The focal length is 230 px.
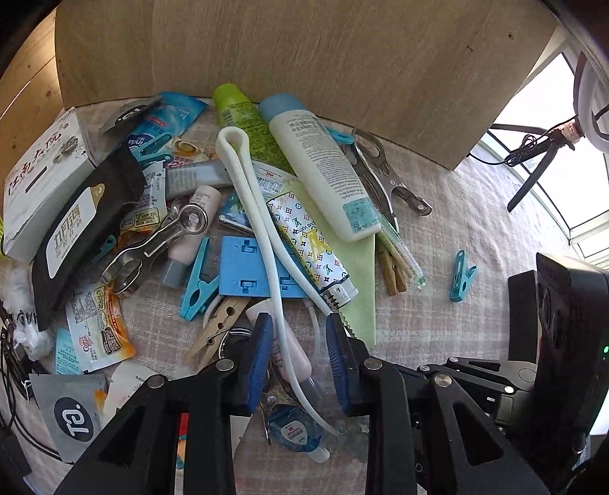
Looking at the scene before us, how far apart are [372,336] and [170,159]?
0.667ft

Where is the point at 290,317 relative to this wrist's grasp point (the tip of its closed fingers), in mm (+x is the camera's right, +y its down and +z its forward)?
(-7, 5, 26)

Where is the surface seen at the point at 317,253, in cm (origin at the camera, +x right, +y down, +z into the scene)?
(1.0, -0.3, 14.5)

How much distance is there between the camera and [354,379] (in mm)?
74

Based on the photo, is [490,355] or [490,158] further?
[490,158]

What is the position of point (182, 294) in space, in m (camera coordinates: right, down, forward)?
(-0.080, 0.024, 0.141)

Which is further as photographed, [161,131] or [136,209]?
[161,131]

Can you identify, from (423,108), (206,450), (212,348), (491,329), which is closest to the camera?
(206,450)

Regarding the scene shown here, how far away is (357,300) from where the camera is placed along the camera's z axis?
0.162m

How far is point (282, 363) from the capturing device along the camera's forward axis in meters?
0.127

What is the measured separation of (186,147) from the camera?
0.510ft

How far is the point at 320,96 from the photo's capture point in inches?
7.50

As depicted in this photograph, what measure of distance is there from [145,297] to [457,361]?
218 mm

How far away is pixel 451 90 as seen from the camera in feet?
0.507

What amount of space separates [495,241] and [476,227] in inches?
2.19

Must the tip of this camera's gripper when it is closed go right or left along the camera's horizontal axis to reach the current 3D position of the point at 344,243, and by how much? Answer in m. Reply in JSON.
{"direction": "right", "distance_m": 0.030}

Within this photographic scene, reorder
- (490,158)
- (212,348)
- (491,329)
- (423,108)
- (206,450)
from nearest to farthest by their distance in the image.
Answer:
(206,450) < (212,348) < (423,108) < (491,329) < (490,158)

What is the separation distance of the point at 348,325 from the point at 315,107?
207 mm

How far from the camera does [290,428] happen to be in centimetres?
11.9

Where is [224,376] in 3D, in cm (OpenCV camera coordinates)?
(-2.7, 4.2, 7.3)

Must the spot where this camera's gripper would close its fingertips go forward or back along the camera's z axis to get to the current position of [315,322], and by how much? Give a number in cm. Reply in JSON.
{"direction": "forward", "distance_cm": 2.9}

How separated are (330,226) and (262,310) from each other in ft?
0.231

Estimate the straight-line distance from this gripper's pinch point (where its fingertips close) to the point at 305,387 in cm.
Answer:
5.0

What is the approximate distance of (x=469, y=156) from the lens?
0.285m

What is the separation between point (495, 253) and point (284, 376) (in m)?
0.304

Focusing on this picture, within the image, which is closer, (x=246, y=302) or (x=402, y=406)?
(x=402, y=406)

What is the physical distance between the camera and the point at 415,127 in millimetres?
208
